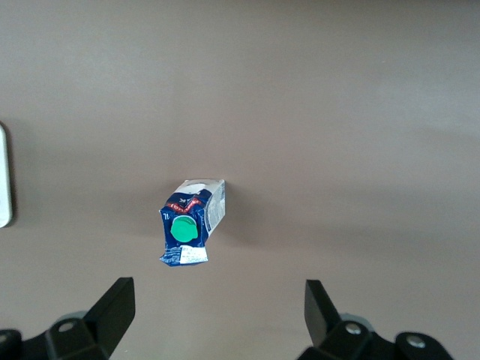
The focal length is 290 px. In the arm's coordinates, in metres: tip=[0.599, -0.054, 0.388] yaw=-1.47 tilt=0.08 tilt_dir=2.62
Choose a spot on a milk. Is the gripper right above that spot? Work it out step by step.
Milk: at (190, 222)
Where the gripper would land: (244, 175)
Gap right in the picture ≈ -0.060 m
Gap up in the picture ≈ -0.026 m
Picture right, in the arm's axes = (cos(yaw), sin(yaw)) = (cos(-1.47), sin(-1.47)) = (0.101, -0.995)
Picture up, in the arm's axes = (-sin(yaw), cos(yaw)) = (0.995, 0.101)
Move = gap right × picture right + gap up × picture up = -0.060 × (0.101, -0.995) + (-0.026) × (0.995, 0.101) = (-0.032, 0.057) m
New position = tip + move = (0.599, -0.054) + (-0.032, 0.057) = (0.567, 0.003) m
Length of the move = √((-0.032)² + 0.057²) = 0.065 m
Lined up (within 0.02 m)? 0.065 ≥ 0.02, so no
